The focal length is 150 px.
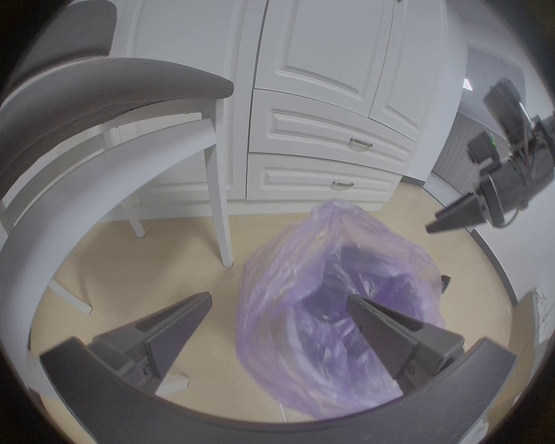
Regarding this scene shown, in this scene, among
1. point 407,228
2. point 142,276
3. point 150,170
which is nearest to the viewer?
point 150,170

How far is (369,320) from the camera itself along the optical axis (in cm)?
6.3

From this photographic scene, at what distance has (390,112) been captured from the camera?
39.9 cm

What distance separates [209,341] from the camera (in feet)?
0.904

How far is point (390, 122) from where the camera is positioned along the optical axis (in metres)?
0.427

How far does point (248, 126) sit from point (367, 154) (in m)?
0.467

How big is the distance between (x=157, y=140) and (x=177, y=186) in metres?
0.420

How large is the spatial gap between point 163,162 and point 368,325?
20.1 cm

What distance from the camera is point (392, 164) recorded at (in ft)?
1.854

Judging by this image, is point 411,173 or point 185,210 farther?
point 411,173

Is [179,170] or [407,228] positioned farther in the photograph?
[407,228]

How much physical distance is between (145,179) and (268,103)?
0.389 m

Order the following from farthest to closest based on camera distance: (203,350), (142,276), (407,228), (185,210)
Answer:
(407,228), (185,210), (142,276), (203,350)

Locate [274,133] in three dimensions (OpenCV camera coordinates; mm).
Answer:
(-5, -267, 406)

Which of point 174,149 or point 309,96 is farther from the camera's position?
point 309,96

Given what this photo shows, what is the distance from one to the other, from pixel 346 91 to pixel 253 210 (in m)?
0.540

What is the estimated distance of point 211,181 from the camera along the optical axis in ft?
0.814

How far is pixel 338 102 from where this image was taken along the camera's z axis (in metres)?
0.366

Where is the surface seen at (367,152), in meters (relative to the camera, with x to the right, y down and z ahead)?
(0.365, -0.279, 0.506)

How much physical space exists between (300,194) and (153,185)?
0.552 meters

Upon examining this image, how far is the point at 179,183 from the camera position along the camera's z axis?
445 mm

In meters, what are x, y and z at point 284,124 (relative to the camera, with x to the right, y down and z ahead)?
(0.023, -0.290, 0.391)

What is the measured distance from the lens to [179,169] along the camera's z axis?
41.1 centimetres
